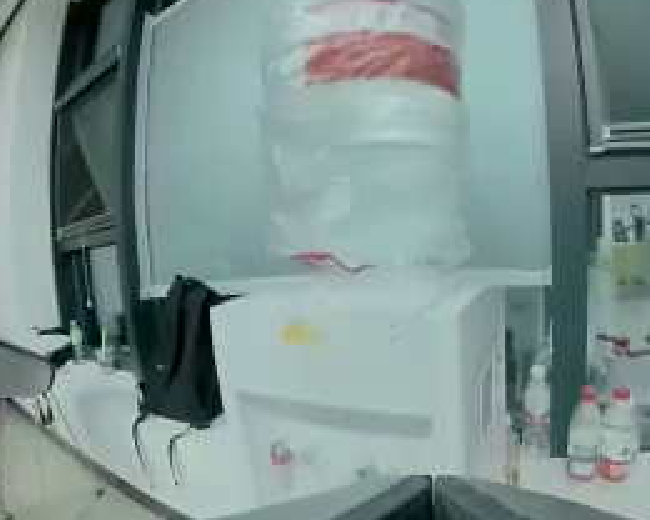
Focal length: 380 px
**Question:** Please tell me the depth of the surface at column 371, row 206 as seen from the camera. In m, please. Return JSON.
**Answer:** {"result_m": 0.38}

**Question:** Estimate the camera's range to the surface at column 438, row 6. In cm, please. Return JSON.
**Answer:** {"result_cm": 38}

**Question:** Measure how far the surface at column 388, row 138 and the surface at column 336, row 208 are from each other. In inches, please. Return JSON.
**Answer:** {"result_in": 3}

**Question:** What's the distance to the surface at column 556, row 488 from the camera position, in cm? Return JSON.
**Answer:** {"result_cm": 59}

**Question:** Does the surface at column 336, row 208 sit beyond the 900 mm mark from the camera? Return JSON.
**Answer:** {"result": false}

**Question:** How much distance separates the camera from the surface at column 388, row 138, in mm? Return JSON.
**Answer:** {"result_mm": 371}

